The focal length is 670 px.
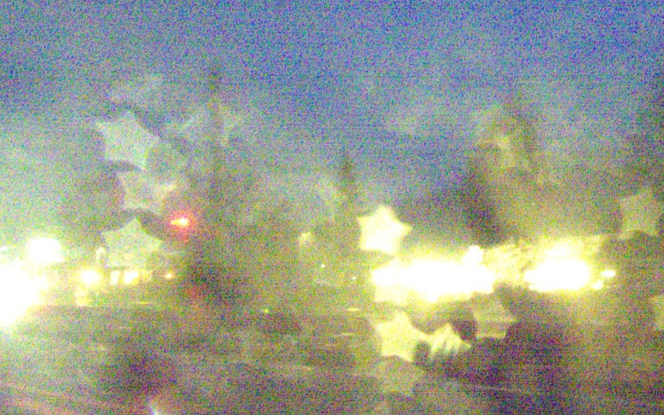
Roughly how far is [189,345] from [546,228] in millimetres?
37231

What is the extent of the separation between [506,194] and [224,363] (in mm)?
35901

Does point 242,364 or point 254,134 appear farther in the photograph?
point 242,364

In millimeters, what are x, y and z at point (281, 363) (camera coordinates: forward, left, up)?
(12921, 931, -2897)

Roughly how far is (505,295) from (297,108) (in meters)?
47.5

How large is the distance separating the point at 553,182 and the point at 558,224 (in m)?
3.06

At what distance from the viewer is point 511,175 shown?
47089mm

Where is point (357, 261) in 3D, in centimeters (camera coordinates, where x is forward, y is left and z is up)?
(6414, -256, -504)

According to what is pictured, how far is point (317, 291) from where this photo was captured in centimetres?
6906

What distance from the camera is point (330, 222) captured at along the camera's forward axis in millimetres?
72247

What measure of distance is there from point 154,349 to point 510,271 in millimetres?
30835

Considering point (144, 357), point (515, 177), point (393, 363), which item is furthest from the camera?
point (515, 177)

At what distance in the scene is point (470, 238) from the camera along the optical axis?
51.6m

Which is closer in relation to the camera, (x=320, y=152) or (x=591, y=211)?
(x=320, y=152)

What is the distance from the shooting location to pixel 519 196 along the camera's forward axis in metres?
44.9

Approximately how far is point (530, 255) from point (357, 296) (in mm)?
20086

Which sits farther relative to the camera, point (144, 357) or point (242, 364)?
point (144, 357)

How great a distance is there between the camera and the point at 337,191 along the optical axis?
65.9m

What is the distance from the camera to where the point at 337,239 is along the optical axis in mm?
65942

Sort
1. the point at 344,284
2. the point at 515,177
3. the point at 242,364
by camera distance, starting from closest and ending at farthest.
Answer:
the point at 242,364 → the point at 515,177 → the point at 344,284

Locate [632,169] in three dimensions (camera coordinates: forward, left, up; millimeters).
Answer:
(45817, -21545, 2790)

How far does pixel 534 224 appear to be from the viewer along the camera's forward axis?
49.7 m

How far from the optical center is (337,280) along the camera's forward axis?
6407cm
